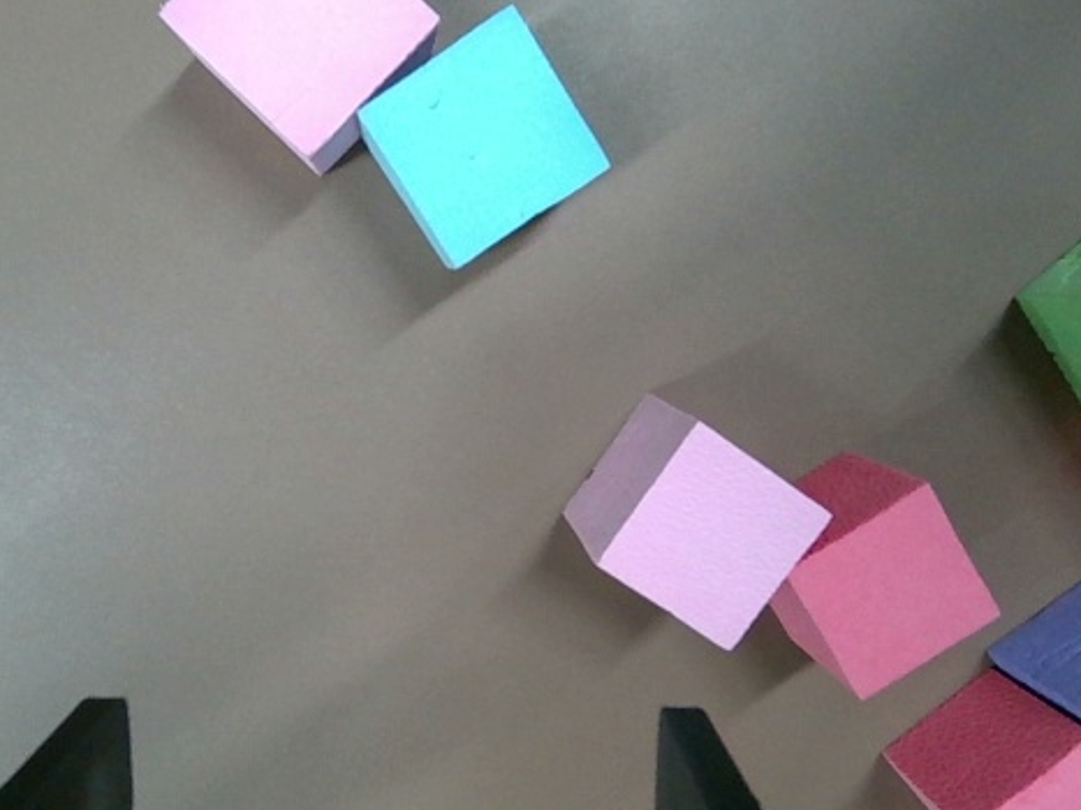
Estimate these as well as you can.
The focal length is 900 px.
distance from camera to the sky blue block seen at 482,142? (in cm)
Answer:
28.2
Could a parallel gripper set to 20 cm close around the sky blue block seen at 482,142?
Answer:
yep
